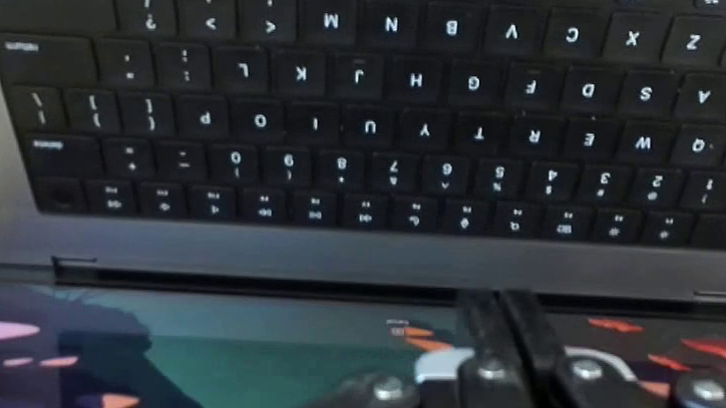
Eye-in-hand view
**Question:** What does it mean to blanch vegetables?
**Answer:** Boil them briefly, then cool them in ice water

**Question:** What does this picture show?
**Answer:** It shows an upside-down close view of an open laptop's black keyboard and part of its screen, with dark gripper parts at the bottom edge.

**Question:** Checking: how far is the spot at column 16, row 279 from my camera right now?
**Answer:** I'd say 11.3 in.

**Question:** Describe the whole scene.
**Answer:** An open laptop fills the view, seen upside down, with its black keyboard across the top and its screen along the bottom. The screen shows a dark and teal picture with orange, red and pink shapes. Black gripper parts with metal screws stick up from the bottom edge.

**Question:** Judging from the image, how far is the spot at column 355, row 268 from the laptop screen located at column 276, row 366?
**Answer:** That's roughly 2.4 in.

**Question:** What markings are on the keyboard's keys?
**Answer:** White letters, numbers and symbols

**Question:** Let me know the depth of the laptop screen located at column 276, row 366.
**Answer:** The depth is 9.7 in.

